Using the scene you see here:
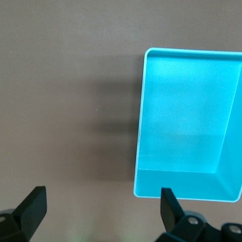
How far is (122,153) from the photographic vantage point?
52.0 centimetres

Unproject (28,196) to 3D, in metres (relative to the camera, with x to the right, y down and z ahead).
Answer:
(-0.063, 0.051, 0.130)

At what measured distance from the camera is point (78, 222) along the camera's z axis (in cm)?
60.4

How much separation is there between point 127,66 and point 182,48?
128mm

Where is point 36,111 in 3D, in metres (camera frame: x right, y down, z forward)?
(-0.212, -0.025, 0.486)

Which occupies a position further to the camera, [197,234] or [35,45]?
[35,45]

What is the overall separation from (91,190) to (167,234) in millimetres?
508

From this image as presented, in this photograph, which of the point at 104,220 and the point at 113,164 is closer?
the point at 113,164

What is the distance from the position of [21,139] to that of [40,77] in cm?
18.0

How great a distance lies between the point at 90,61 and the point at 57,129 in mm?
193

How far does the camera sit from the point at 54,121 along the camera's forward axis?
1.622 feet

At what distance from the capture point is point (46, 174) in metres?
0.55

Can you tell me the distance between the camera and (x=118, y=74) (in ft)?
1.49

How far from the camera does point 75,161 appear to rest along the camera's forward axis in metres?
0.53

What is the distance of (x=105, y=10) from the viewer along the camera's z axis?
1.345 feet

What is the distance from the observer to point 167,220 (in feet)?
0.42
